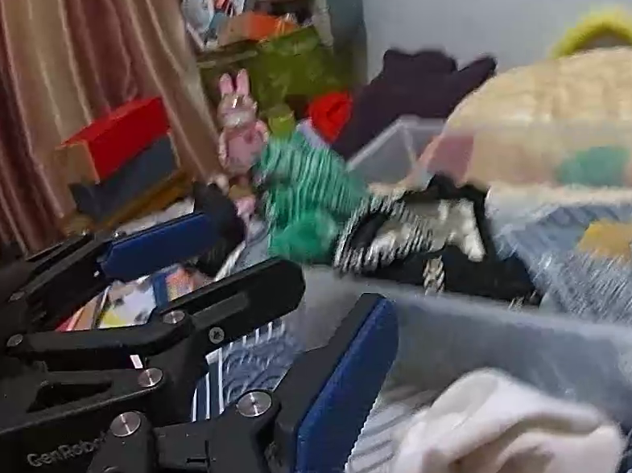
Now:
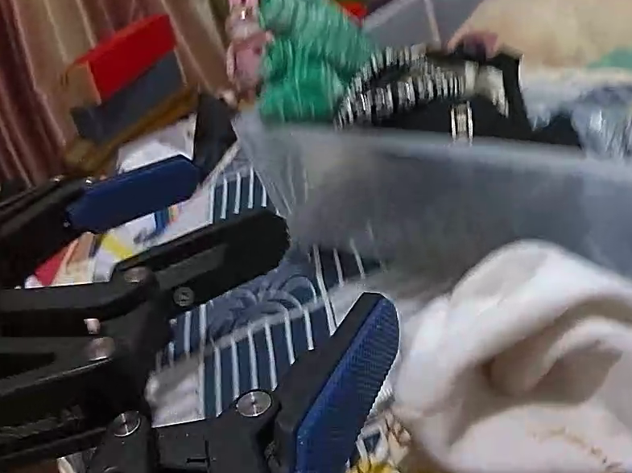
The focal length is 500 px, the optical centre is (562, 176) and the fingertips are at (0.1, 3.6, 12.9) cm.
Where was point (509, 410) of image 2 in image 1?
out of view
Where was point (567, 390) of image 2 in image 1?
out of view
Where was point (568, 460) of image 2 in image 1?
out of view
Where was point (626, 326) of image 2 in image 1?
[560, 434]
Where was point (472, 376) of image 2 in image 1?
[446, 471]
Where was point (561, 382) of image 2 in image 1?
out of view
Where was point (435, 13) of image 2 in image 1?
[413, 145]
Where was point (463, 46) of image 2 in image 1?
[438, 176]
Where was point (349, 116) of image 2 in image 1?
[342, 265]
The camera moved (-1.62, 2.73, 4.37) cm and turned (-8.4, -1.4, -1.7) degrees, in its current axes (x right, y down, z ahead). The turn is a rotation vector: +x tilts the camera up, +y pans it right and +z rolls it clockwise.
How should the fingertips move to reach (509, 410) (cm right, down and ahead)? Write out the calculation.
Match in image 1: out of view, so can't triangulate
Depth ~ 11.2 cm
Right of the camera ~ -1.3 cm
Down from the camera ~ 5.7 cm
From the fingertips = (right, down, depth) - fingertips = (-1.3, 5.7, 11.2) - (0.1, 3.6, 12.9) = (-1.4, 2.1, -1.7) cm
Between the fingers? maybe
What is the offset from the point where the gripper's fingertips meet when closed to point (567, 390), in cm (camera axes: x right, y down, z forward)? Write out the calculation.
Match in image 1: out of view, so can't triangulate
Depth ~ 11.7 cm
Right of the camera ~ 0.1 cm
Down from the camera ~ 5.3 cm
From the fingertips = (right, down, depth) - fingertips = (0.1, 5.3, 11.7) - (0.1, 3.6, 12.9) = (0.0, 1.7, -1.2) cm
Between the fingers? maybe
